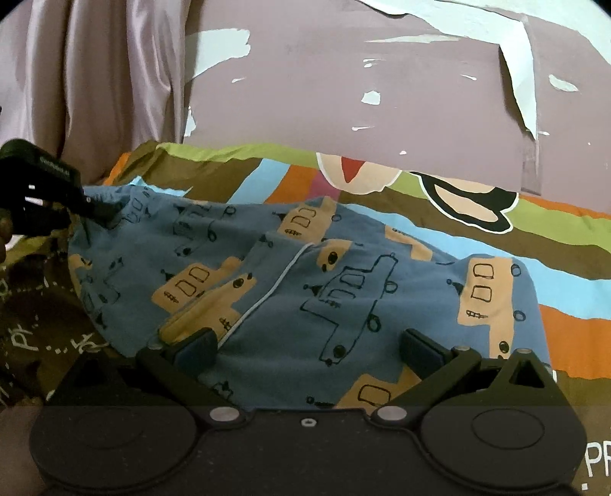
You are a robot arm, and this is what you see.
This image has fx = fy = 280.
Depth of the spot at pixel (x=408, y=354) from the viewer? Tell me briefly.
131 mm.

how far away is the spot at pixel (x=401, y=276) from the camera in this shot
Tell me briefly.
I'd estimate 191 mm.

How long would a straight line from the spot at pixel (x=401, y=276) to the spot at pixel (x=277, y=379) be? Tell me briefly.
Roughly 110 mm in a straight line.

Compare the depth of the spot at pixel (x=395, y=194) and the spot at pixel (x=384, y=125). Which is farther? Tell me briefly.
The spot at pixel (x=384, y=125) is further.

